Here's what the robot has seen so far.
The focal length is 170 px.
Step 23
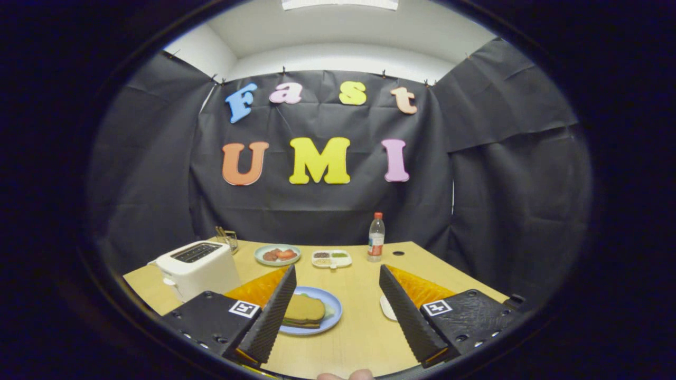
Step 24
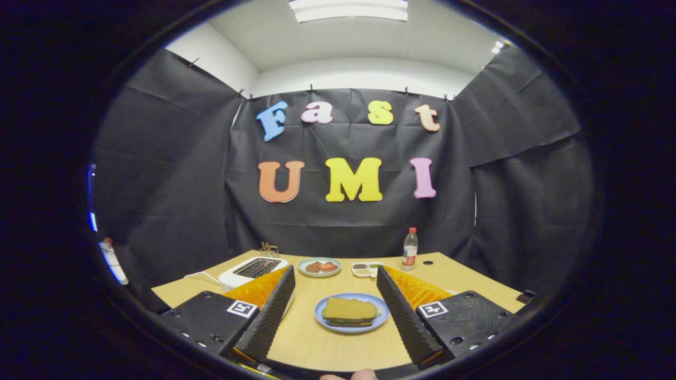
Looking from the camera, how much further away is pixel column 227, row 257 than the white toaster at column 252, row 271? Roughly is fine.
563 mm
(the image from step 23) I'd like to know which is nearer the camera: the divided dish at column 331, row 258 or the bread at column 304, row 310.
the bread
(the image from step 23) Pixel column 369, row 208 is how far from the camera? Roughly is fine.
1002 mm
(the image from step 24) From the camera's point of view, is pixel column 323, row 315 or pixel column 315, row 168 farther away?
pixel column 315, row 168
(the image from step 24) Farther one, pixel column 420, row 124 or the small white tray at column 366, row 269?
pixel column 420, row 124
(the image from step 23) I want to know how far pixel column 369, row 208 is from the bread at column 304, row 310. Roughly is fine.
794 mm
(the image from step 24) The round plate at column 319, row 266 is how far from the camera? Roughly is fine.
716 mm
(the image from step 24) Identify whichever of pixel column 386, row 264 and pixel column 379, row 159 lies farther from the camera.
pixel column 379, row 159
